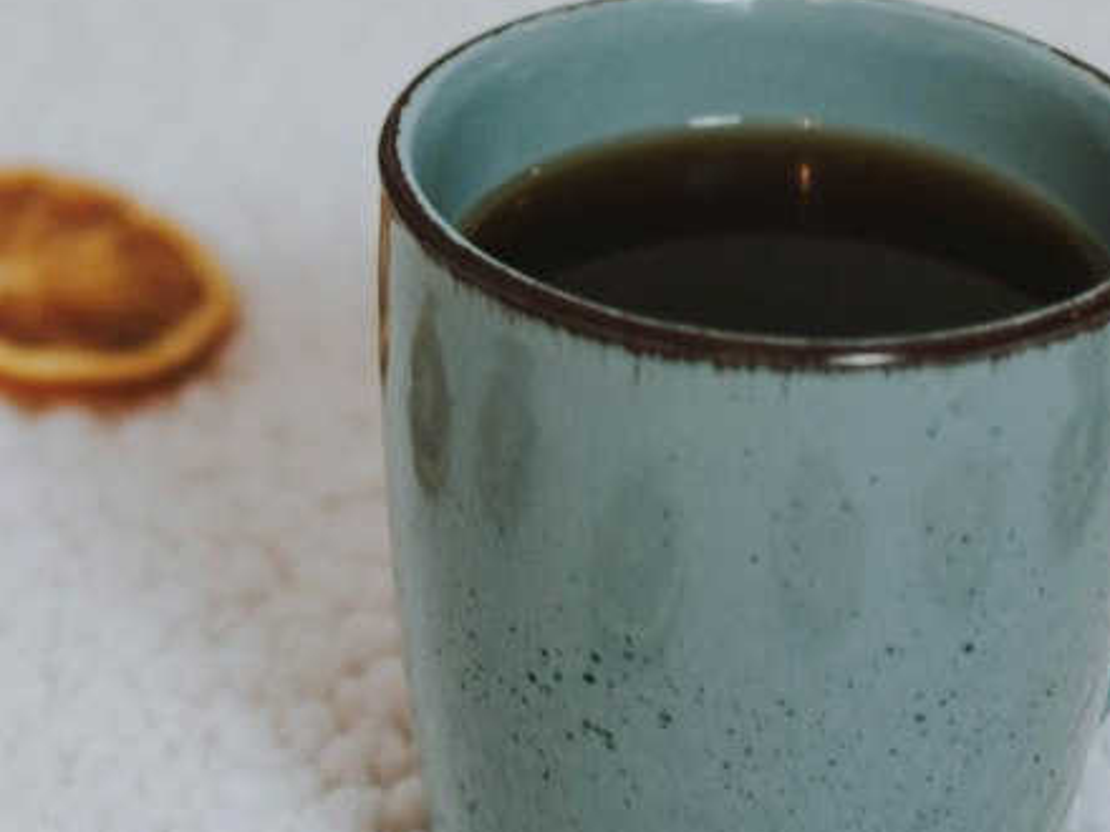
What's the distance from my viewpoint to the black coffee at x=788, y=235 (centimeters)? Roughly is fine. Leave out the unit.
55
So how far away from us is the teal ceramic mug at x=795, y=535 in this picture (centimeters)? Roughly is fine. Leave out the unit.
50
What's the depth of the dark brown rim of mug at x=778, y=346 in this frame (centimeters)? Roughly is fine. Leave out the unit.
49
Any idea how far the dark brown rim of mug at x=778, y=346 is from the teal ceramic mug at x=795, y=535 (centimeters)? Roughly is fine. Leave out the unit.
2
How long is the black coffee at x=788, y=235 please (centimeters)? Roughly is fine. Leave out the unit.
7
